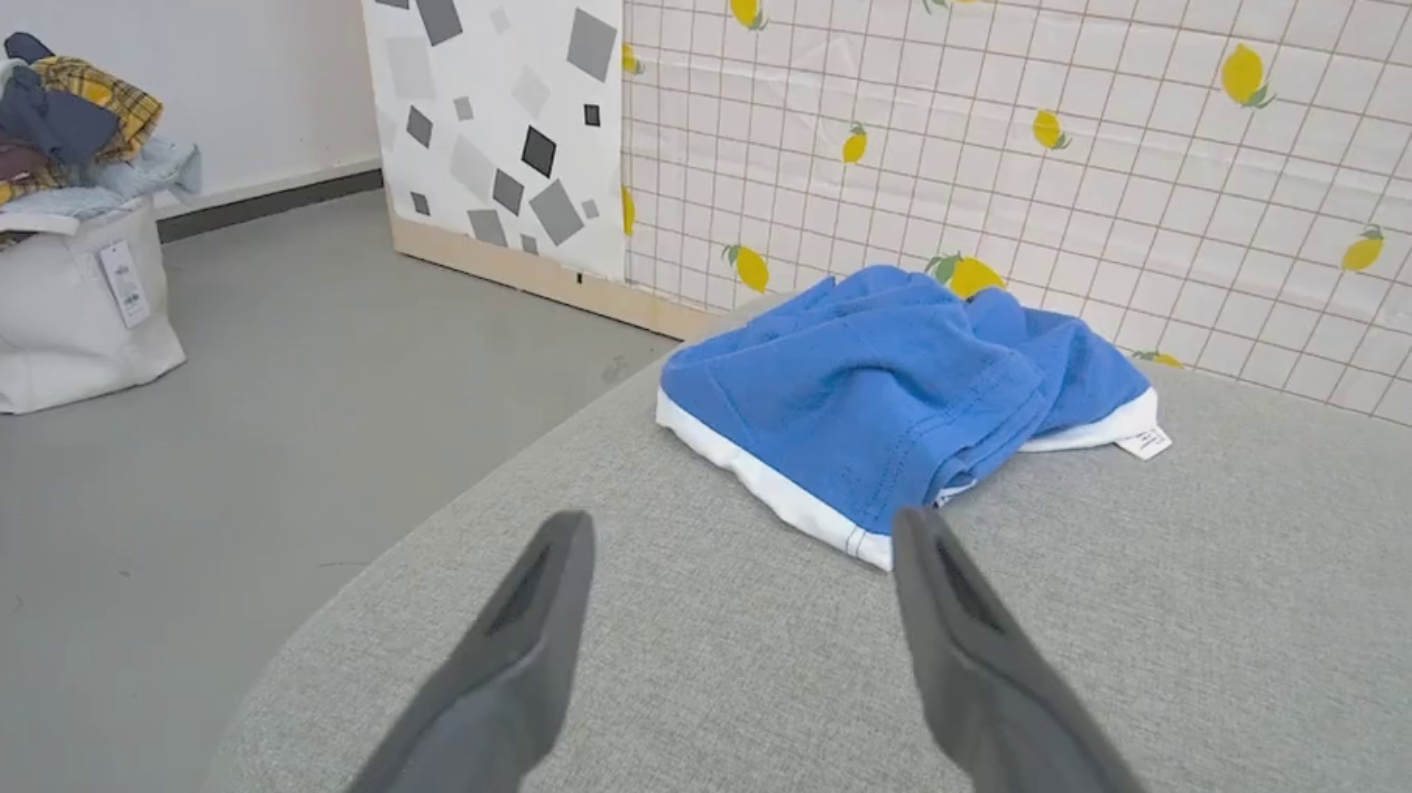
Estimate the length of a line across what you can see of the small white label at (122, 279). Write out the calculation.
True span: about 10.7 cm
Opposite edges: (110, 244), (138, 323)
Apparent span = sqrt((138 - 110)^2 + (323 - 244)^2) = 84 px
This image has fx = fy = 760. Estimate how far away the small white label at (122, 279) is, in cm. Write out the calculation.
Depth = focal length * true span / apparent span = 760 * 10.7 / 84 = 96.8 cm
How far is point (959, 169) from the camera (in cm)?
93.7
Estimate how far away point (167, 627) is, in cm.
75.3
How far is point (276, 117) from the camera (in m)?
1.586
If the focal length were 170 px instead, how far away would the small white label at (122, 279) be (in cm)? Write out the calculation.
Depth = focal length * true span / apparent span = 170 * 10.7 / 84 = 21.7 cm
